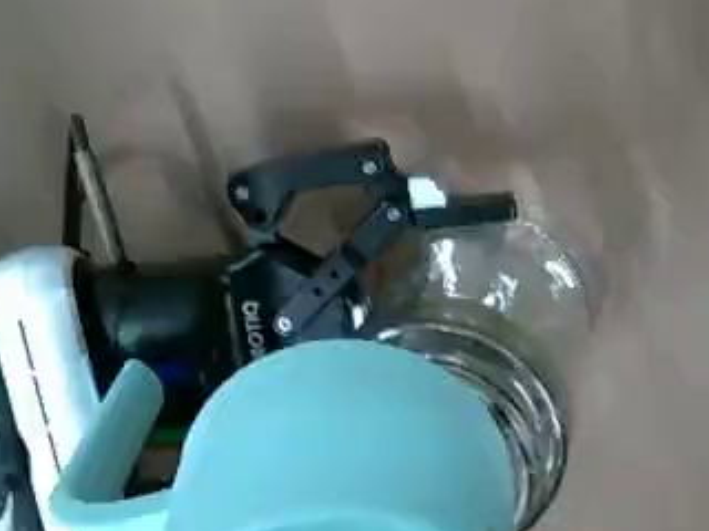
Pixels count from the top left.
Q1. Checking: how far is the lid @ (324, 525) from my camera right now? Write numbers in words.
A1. Twelve centimetres

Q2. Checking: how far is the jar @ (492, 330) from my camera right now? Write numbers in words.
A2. Thirty-two centimetres

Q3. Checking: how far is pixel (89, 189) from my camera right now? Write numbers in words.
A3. Thirty-three centimetres

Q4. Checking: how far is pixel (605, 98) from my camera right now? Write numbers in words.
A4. Thirty-three centimetres

